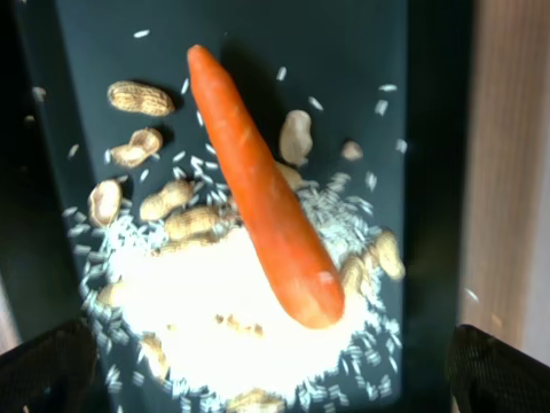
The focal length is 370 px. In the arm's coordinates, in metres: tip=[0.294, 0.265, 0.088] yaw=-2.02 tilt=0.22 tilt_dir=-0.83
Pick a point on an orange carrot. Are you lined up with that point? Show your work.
Orange carrot: pixel (296, 259)
Spot straight below the gripper: (257, 248)
Error right in the picture ≈ 0.016 m
Error up in the picture ≈ -0.005 m
Picture right, in the arm's axes = (cos(yaw), sin(yaw)) = (cos(-2.02), sin(-2.02)) = (-0.434, -0.901)
Picture up, in the arm's axes = (-sin(yaw), cos(yaw)) = (0.901, -0.434)
Move = error right × picture right + error up × picture up = 0.016 × (-0.434, -0.901) + (-0.005) × (0.901, -0.434) = (-0.011, -0.012) m
Target = tip + move = (0.294, 0.265) + (-0.011, -0.012) = (0.283, 0.253) m
Length of the move = √((-0.011)² + (-0.012)²) = 0.016 m
Lined up (within 0.02 m)? 0.016 < 0.02, so yes
